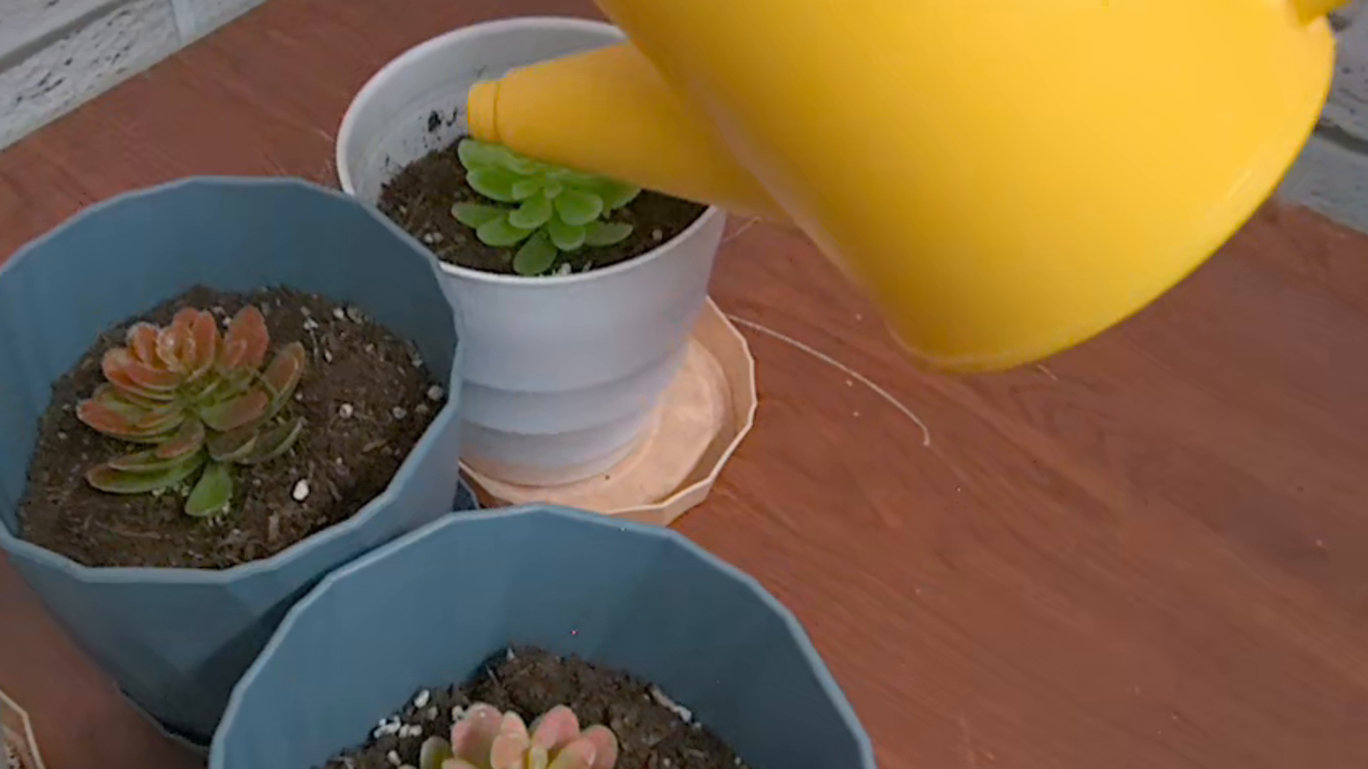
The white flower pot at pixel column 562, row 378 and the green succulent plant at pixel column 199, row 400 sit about 11.2 cm from each other.
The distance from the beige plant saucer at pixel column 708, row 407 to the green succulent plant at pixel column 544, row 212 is 12.0 cm.
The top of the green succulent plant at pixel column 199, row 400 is 11.3 cm above the work surface.
